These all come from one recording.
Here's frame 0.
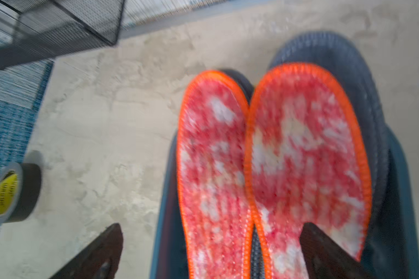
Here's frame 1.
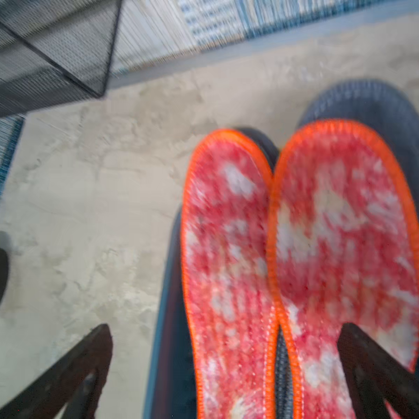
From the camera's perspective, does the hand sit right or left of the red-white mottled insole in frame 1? left
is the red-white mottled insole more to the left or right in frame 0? right
